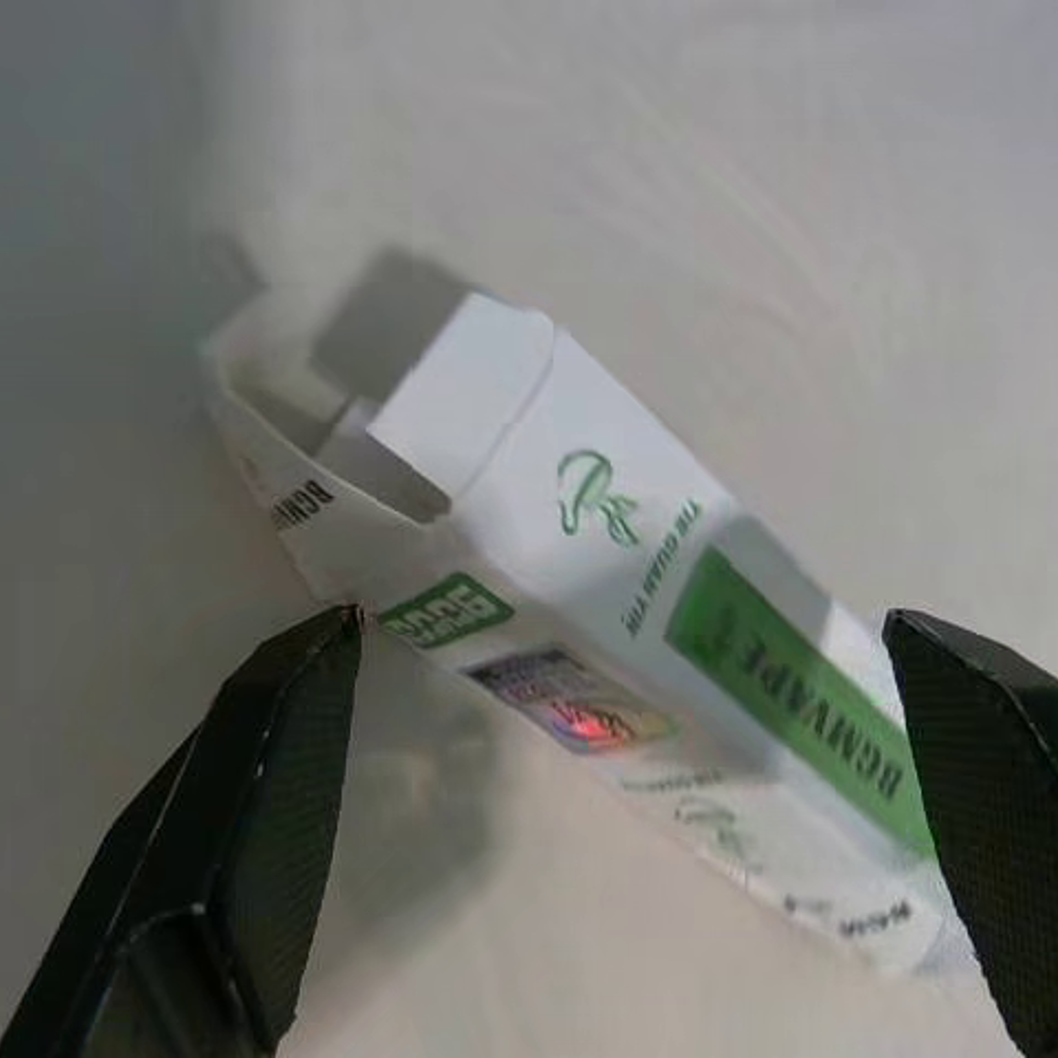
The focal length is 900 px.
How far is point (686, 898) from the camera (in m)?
0.14
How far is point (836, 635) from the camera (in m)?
0.12
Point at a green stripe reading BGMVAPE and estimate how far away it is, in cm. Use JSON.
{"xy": [726, 629], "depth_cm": 11.3}
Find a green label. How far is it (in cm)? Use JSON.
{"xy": [457, 607], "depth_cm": 10.6}
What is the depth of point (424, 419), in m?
0.10
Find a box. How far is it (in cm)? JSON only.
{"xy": [492, 494], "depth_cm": 9.6}
